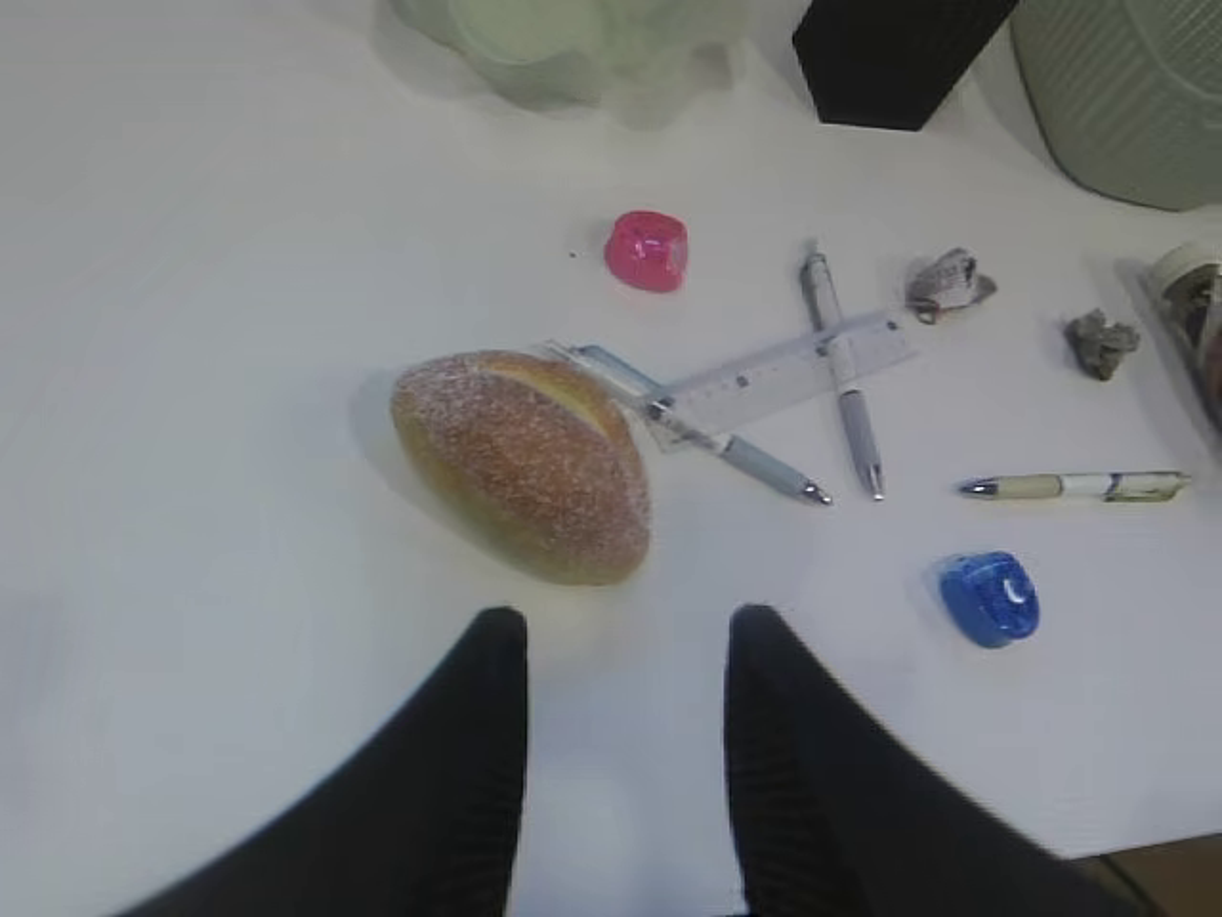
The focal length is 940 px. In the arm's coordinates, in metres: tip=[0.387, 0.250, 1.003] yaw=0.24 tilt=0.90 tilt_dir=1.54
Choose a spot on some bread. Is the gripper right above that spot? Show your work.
Bread: at (510, 434)
Where the gripper would land: (390, 831)
Error right in the picture ~ 0.018 m
Error up in the picture ~ 0.124 m
Picture right, in the arm's axes = (cos(yaw), sin(yaw)) = (cos(0.24), sin(0.24)) = (0.971, 0.238)
Picture up, in the arm's axes = (-sin(yaw), cos(yaw)) = (-0.238, 0.971)
Move = error right * picture right + error up * picture up = 0.018 * (0.971, 0.238) + 0.124 * (-0.238, 0.971) = (-0.012, 0.125) m
Goal = tip + move = (0.387, 0.250) + (-0.012, 0.125) = (0.375, 0.375) m
Distance to move = sqrt((-0.012)**2 + 0.125**2) = 0.126 m
Lined up (within 0.02 m)? 0.126 >= 0.02, so no
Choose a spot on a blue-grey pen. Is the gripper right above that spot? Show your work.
Blue-grey pen: at (816, 276)
Where the gripper would land: (390, 831)
Error right in the picture ~ 0.184 m
Error up in the picture ~ 0.272 m
Picture right, in the arm's axes = (cos(yaw), sin(yaw)) = (cos(0.24), sin(0.24)) = (0.971, 0.238)
Picture up, in the arm's axes = (-sin(yaw), cos(yaw)) = (-0.238, 0.971)
Move = error right * picture right + error up * picture up = 0.184 * (0.971, 0.238) + 0.272 * (-0.238, 0.971) = (0.114, 0.308) m
Goal = tip + move = (0.387, 0.250) + (0.114, 0.308) = (0.501, 0.558) m
Distance to move = sqrt(0.114**2 + 0.308**2) = 0.328 m
Lined up (within 0.02 m)? 0.328 >= 0.02, so no
